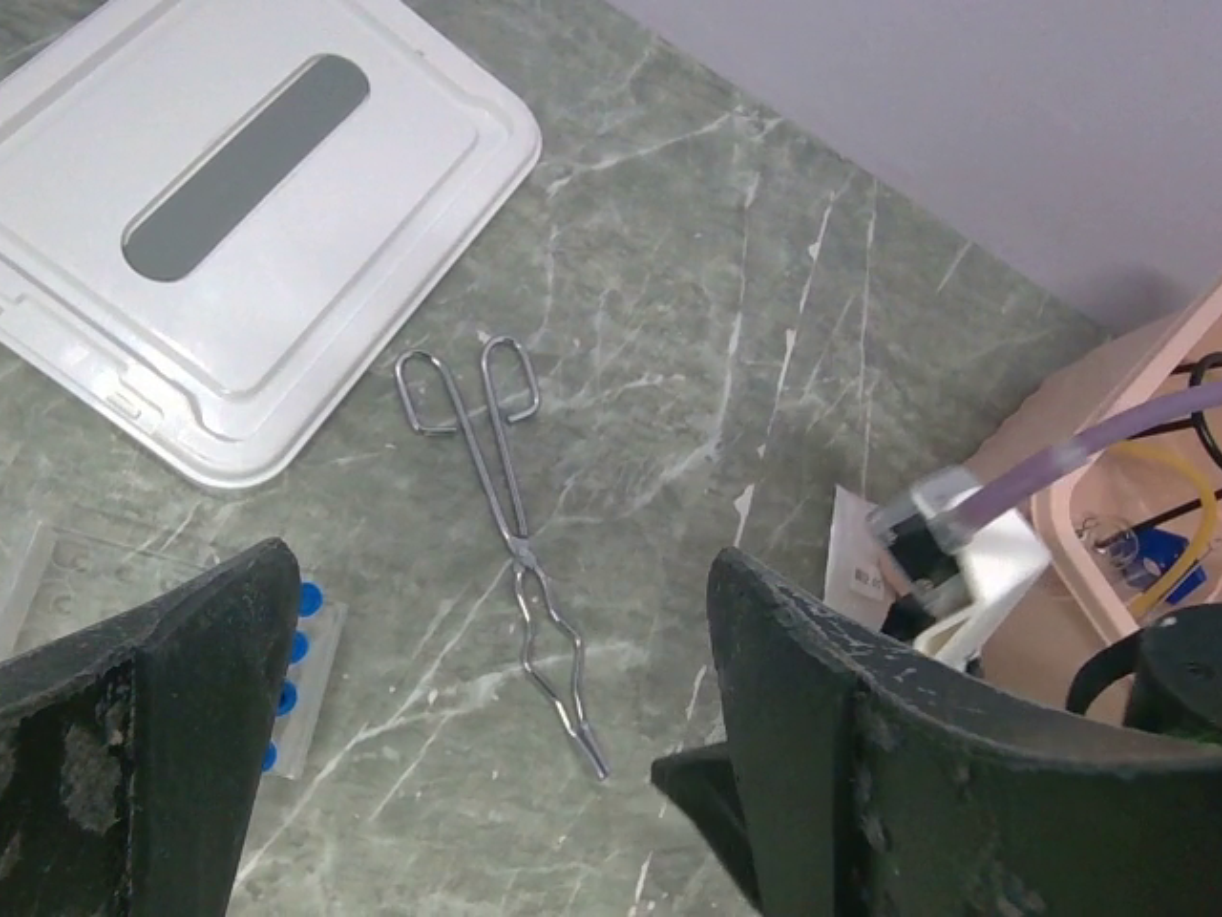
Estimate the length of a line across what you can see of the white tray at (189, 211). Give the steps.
Physical size ≈ 21.6 cm
Edge pixels: (46, 50), (391, 335)
Apparent size = √((391 − 46)² + (335 − 50)²) = 447 px
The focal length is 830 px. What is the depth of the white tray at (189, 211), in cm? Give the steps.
Depth = focal length × physical size / apparent size = 830 × 21.6 / 447 = 40.1 cm
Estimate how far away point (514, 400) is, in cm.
45.4
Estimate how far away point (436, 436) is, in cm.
43.3
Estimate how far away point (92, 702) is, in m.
0.08
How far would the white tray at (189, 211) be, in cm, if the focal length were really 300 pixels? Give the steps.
Depth = focal length × physical size / apparent size = 300 × 21.6 / 447 = 14.5 cm
